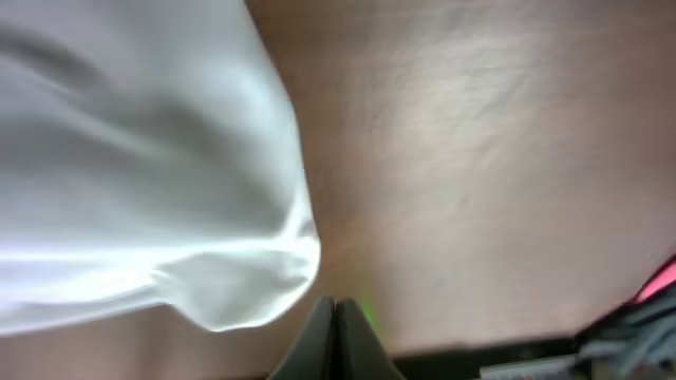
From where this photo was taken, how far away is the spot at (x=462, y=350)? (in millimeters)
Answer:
Close to 321 mm.
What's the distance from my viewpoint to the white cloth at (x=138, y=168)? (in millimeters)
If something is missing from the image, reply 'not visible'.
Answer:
It's about 105 mm away.
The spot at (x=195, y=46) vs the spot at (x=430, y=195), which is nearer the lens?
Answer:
The spot at (x=195, y=46) is closer to the camera.
